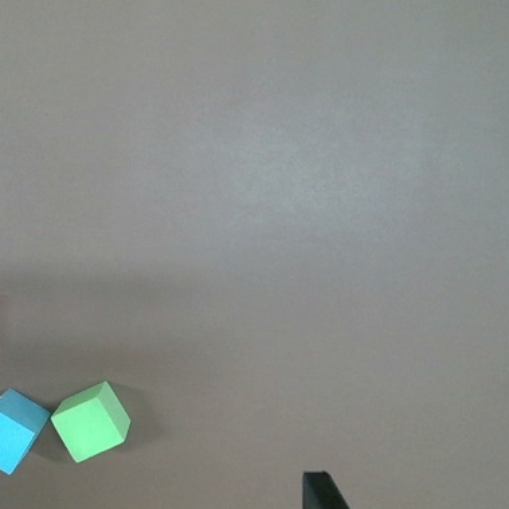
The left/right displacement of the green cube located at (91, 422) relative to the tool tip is 9 centimetres left.
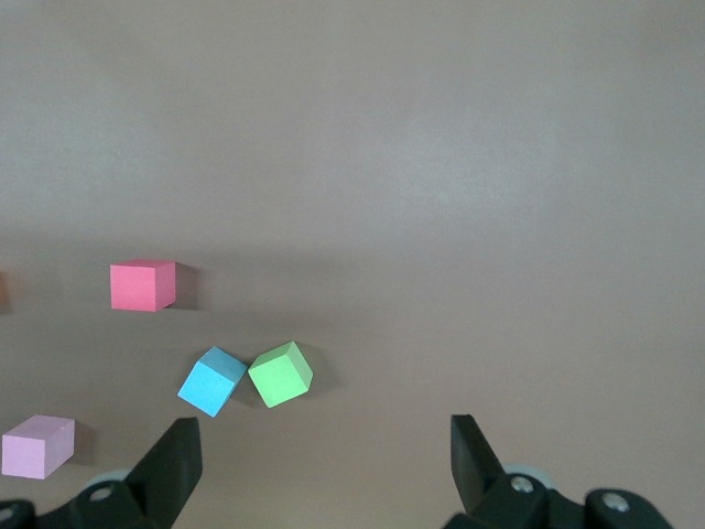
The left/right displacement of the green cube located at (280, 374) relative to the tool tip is 8 centimetres left.
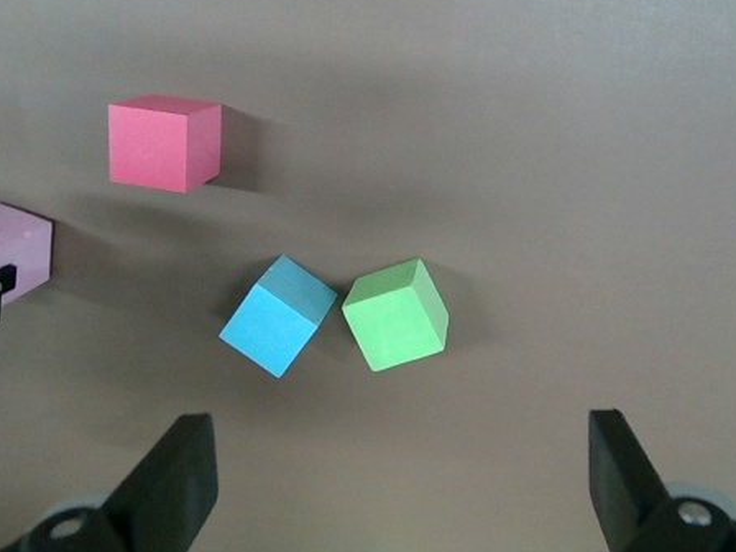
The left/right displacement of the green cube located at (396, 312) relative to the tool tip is 2 centimetres left.
